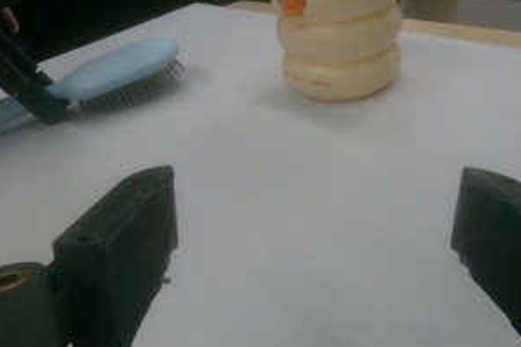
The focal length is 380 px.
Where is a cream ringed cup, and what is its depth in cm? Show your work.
Pixel: (340, 25)
Edge pixels: (277, 26), (400, 26)
Size in pixels = 400 - 277 = 123 px
Physical size ≈ 9.7 cm
Distance = focal length * physical size / size in pixels = 380 * 9.7 / 123 = 30.0 cm
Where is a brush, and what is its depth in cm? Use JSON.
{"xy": [115, 66], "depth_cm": 35.0}
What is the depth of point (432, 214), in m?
0.21
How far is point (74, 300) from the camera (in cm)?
6.4
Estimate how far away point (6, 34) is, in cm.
33.2
